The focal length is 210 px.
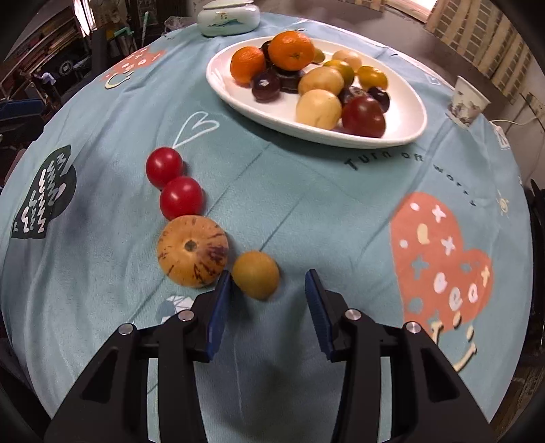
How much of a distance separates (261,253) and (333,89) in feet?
0.505

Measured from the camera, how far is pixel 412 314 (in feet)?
0.379

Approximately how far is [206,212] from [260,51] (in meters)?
0.176

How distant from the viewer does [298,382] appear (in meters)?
0.101

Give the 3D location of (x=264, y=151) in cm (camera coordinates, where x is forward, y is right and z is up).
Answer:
(16.0, -0.4, 5.7)

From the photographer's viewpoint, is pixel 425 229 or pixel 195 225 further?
pixel 425 229

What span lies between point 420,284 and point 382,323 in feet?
0.144

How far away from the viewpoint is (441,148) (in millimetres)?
184

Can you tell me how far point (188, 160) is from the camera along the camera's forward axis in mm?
156

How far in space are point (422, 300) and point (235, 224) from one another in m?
0.150

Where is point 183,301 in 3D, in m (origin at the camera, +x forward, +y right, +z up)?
(0.118, -0.055, -0.050)

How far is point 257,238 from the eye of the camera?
0.440ft

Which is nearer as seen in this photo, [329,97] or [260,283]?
[260,283]

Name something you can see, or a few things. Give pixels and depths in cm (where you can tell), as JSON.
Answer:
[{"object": "small yellow fruit", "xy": [255, 274], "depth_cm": 10.8}, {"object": "paper cup", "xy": [467, 99]}, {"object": "streaked orange-yellow fruit", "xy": [192, 254], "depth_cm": 10.0}, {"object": "pale green lidded jar", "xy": [228, 17]}, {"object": "white oval plate", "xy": [408, 133], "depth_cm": 15.1}]

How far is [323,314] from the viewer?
7.3cm

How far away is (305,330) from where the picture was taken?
11.4cm

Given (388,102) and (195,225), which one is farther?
(388,102)

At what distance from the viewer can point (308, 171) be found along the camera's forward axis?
0.511ft
